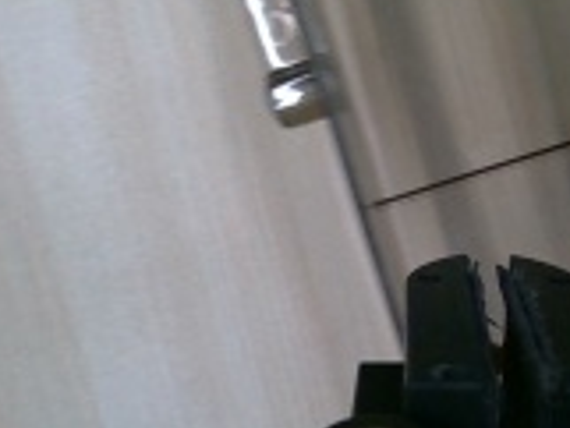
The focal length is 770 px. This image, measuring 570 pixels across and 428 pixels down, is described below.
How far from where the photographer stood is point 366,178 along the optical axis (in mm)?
181

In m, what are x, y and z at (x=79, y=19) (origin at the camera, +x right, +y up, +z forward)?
(-0.046, 0.045, 0.191)

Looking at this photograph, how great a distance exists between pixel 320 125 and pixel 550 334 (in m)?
0.109

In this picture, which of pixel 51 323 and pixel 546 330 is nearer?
pixel 546 330

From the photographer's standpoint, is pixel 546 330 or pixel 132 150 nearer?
pixel 546 330

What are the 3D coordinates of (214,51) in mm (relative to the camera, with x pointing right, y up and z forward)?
(-15, 38, 186)

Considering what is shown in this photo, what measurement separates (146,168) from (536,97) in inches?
3.65

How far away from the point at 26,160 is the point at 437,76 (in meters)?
0.098

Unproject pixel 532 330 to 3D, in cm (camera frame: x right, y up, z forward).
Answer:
(2.8, -1.3, 8.5)

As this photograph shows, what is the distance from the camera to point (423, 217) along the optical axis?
0.588 ft

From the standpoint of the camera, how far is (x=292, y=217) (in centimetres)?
18.4

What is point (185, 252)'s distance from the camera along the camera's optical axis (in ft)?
0.616

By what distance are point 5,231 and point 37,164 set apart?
0.70 inches

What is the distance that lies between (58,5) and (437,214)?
100mm

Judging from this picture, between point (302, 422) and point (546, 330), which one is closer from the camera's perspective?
point (546, 330)

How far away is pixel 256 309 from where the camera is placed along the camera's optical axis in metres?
0.185

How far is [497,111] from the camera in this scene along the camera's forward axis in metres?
0.176

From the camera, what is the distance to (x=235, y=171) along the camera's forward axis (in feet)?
0.610

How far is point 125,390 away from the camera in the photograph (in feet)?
0.624

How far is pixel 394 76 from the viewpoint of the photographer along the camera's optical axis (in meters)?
0.180

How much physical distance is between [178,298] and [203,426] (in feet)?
0.102
